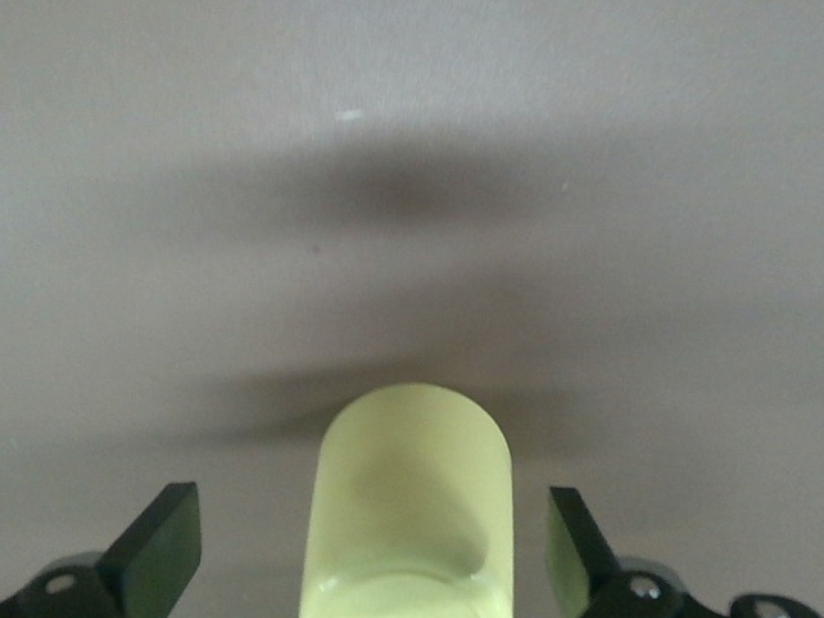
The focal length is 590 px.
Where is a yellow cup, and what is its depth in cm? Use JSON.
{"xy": [408, 549], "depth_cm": 14.9}
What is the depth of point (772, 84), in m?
0.198
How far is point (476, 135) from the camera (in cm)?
20.4
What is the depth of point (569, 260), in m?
0.213
